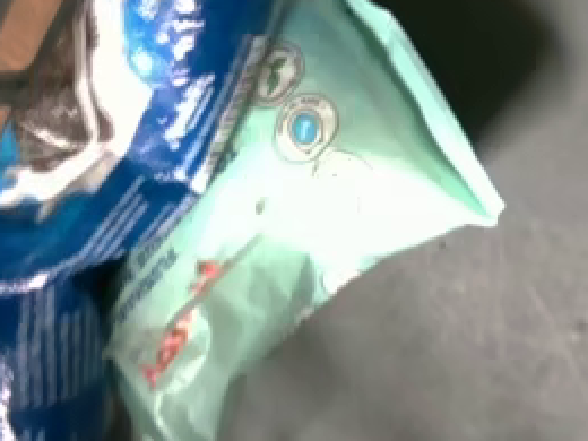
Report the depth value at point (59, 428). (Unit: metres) 0.174 metres
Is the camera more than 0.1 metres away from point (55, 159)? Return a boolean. True
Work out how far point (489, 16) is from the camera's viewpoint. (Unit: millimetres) 157 millimetres
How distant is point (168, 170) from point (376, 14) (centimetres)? 5.1 centimetres
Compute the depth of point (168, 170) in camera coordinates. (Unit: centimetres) 14.7 centimetres
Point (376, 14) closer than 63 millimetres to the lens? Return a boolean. False
